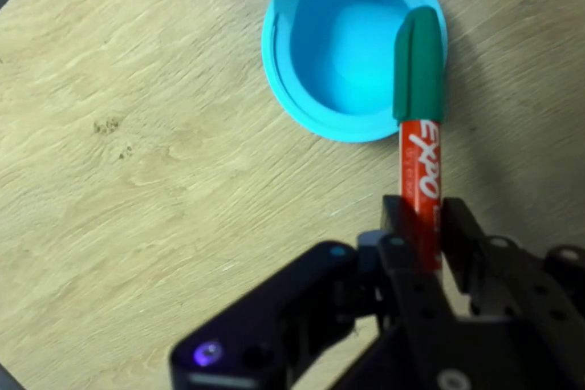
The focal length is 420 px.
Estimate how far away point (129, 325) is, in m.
0.44
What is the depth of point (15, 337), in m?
0.48
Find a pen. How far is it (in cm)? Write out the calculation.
Location: (418, 45)
Edge pixels: (399, 139), (439, 139)
Apparent size = 439 - 399 = 40 px
Actual size ≈ 1.6 cm
Distance from the camera = focal length × actual size / apparent size = 420 × 1.6 / 40 = 16.8 cm
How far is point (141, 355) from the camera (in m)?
0.45
